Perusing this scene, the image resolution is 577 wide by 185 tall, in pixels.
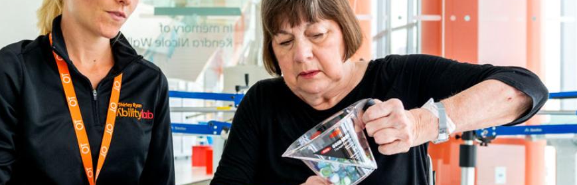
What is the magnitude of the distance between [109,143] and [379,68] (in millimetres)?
705

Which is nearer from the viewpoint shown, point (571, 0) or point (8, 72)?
point (8, 72)

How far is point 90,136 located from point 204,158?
3.95 m

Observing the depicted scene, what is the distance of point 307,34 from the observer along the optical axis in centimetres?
163

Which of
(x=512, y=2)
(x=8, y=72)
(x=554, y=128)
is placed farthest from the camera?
(x=512, y=2)

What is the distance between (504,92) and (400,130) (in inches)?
13.8

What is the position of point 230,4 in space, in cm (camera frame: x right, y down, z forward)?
(-45, -68, 526)

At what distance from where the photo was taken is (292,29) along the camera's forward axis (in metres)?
1.63

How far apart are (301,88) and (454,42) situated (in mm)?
3582

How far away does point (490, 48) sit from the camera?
5021mm

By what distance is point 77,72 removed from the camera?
1524 millimetres

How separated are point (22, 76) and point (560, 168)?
4441 mm

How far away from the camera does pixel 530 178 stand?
5.14 metres

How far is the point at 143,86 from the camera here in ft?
5.37

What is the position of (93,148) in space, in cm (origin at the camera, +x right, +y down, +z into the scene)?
(-44, 12, 153)

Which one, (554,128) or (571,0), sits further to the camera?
(571,0)

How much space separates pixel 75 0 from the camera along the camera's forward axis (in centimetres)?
156

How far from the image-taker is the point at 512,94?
1465 mm

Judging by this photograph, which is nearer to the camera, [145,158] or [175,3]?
[145,158]

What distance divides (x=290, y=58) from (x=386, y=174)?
1.18 feet

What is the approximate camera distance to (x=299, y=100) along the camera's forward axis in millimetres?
1780

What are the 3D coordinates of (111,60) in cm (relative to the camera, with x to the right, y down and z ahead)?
(-43, -8, 165)

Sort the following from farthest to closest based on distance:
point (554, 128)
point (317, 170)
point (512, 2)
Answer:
point (512, 2)
point (554, 128)
point (317, 170)
